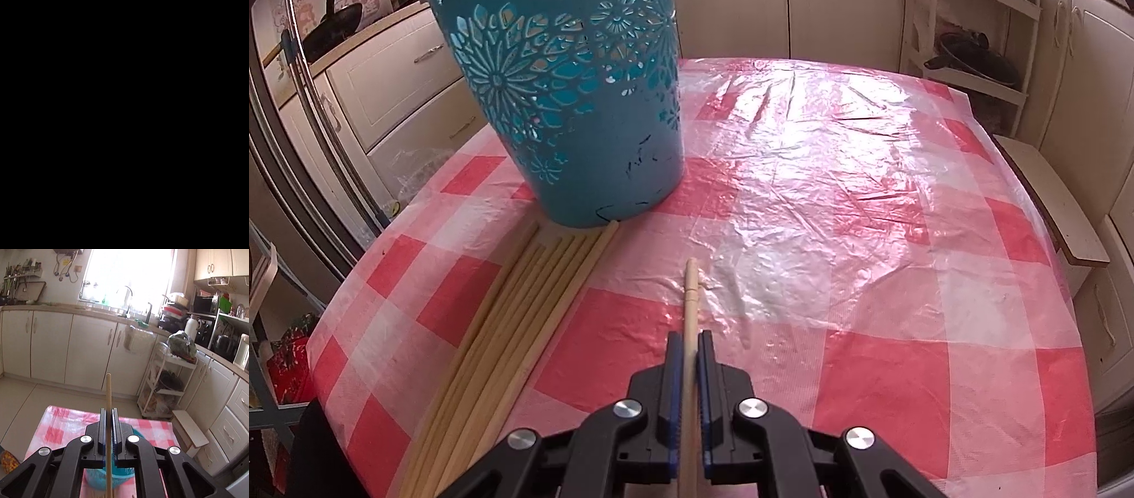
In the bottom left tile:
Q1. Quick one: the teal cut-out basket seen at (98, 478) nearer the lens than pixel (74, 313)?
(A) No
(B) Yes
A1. B

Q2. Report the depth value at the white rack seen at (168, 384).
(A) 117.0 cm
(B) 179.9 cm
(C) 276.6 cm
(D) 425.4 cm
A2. A

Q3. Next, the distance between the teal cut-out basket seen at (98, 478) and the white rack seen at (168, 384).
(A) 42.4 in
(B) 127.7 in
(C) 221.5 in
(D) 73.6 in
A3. A

